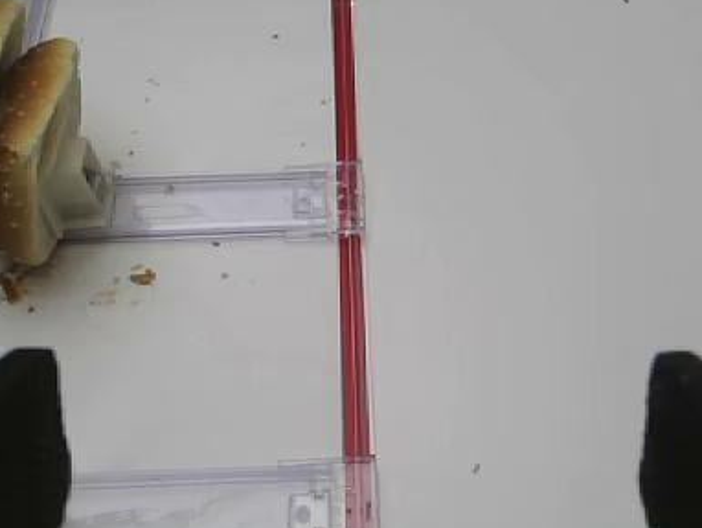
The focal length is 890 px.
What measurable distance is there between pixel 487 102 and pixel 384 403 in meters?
0.165

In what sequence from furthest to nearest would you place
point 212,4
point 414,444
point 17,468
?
point 212,4, point 414,444, point 17,468

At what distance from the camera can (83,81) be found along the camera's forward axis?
17.75 inches

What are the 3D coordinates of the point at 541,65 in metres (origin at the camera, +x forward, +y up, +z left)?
(0.451, 0.101, -0.097)

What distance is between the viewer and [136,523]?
340 millimetres

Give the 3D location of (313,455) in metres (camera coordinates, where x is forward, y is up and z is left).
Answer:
(0.351, -0.072, 0.014)

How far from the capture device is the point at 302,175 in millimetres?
418

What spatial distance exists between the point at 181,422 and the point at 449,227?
14.2cm

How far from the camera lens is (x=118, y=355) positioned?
374 mm

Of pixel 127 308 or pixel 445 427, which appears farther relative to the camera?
pixel 127 308

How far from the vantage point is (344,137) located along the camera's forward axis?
42.9 centimetres

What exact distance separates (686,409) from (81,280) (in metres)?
0.325

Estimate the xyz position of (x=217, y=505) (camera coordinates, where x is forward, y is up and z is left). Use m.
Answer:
(0.342, -0.088, 0.049)

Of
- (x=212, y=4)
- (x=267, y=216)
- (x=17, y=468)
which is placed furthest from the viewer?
(x=212, y=4)

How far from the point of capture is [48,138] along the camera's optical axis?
33.6cm

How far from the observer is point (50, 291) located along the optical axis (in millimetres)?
389

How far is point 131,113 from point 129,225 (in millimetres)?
67

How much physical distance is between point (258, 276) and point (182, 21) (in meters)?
0.166

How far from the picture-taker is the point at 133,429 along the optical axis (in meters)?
0.358

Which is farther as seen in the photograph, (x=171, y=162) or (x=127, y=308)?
(x=171, y=162)

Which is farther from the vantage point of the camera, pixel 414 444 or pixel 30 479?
pixel 414 444

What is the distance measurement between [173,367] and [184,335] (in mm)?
14

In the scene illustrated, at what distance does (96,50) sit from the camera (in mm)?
462
